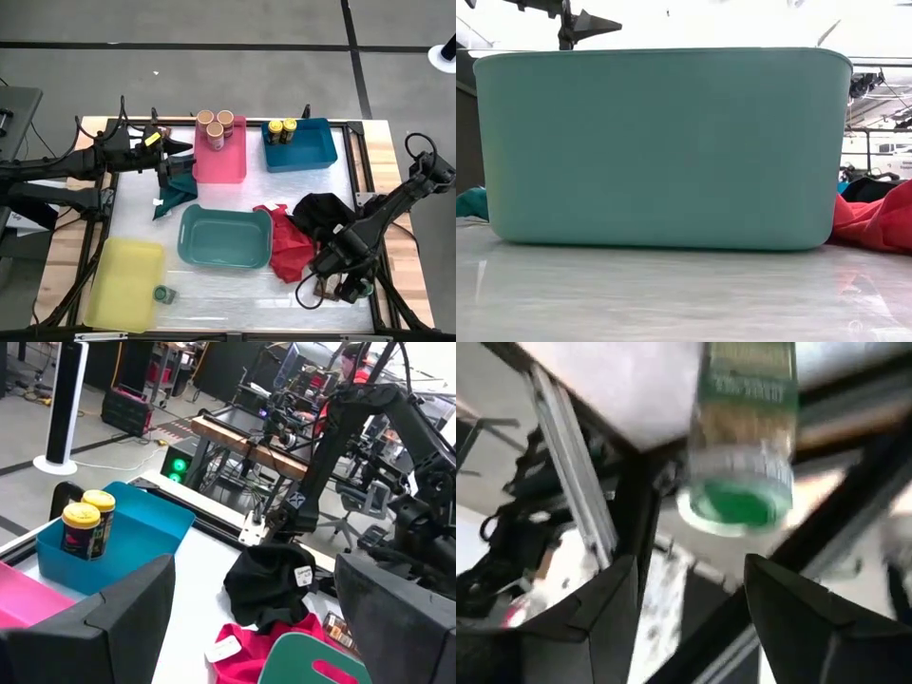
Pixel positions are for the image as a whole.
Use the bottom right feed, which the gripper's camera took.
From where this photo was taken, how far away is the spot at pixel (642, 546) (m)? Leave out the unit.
0.243
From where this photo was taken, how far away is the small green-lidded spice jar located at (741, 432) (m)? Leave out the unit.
0.119
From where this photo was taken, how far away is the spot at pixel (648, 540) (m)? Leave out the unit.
0.247
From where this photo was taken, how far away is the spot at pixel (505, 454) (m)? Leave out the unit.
1.950
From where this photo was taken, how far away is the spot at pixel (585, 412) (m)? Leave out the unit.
0.242
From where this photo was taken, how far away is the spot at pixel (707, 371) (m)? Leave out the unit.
0.133
